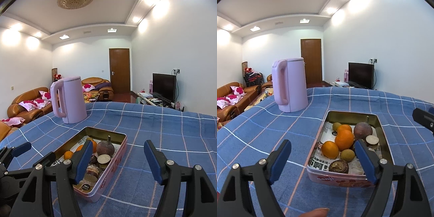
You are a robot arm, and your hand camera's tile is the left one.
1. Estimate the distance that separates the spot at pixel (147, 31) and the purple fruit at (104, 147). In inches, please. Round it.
The spot at pixel (147, 31) and the purple fruit at (104, 147) sit about 119 inches from each other.
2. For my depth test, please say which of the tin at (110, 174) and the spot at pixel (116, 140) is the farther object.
Of the tin at (110, 174) and the spot at pixel (116, 140), the more remote from the camera is the spot at pixel (116, 140).
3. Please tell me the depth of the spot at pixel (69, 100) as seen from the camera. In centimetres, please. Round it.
The z-distance from the camera to the spot at pixel (69, 100) is 44 centimetres.
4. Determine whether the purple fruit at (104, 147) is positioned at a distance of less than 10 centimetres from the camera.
nope
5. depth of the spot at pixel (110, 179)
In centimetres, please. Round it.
The spot at pixel (110, 179) sits 18 centimetres from the camera.
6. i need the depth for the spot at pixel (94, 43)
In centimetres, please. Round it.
The spot at pixel (94, 43) appears at a camera distance of 374 centimetres.
